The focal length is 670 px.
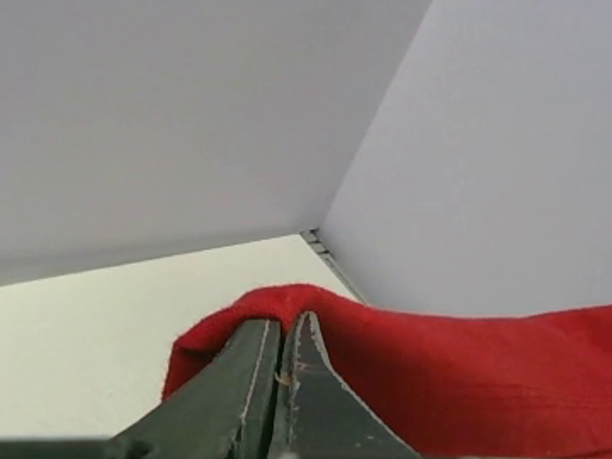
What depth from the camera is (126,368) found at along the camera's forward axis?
862 mm

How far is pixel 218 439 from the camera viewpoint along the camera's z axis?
7.6 cm

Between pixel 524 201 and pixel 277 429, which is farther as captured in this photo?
pixel 524 201

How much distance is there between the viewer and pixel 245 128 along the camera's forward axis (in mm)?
1007

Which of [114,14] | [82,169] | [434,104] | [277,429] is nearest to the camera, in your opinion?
[277,429]

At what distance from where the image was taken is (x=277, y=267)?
1.14 metres

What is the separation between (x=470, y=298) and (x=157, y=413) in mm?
1034

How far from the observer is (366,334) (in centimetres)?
17.2

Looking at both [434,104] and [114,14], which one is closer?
[114,14]

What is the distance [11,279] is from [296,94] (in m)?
0.49

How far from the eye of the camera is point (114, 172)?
91.9 centimetres

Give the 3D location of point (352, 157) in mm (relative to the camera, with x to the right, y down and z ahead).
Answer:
(85, -132, 1229)

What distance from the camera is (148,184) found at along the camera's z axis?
973 millimetres

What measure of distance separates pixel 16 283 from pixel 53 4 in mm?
393

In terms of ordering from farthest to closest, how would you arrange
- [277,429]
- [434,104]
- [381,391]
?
[434,104] → [381,391] → [277,429]

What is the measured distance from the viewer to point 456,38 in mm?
1036

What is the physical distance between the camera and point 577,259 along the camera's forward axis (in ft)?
3.06

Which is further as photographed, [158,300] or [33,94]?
[158,300]

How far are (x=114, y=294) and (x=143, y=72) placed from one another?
0.32 m

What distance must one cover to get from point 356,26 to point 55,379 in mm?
642

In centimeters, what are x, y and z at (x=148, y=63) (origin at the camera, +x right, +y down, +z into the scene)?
(-19.3, -20.3, 82.4)

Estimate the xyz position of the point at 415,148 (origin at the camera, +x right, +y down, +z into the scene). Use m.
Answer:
(0.184, -0.135, 1.126)

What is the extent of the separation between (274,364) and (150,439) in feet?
0.11
